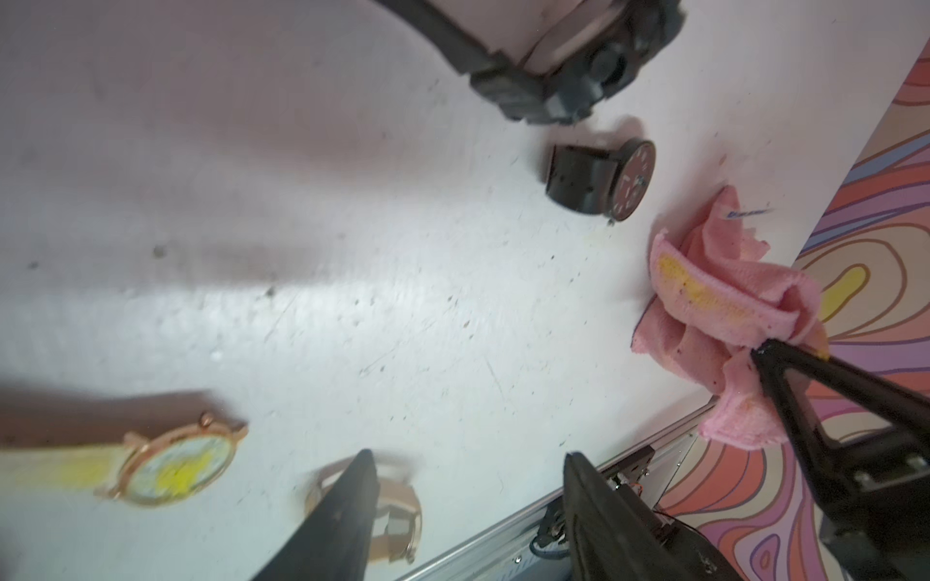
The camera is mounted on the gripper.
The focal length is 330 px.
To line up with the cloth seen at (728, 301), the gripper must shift right.
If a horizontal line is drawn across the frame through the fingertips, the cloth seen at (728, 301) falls above it.
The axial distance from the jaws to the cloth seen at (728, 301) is 0.11 m.
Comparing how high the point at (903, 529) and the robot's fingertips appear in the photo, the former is lower.
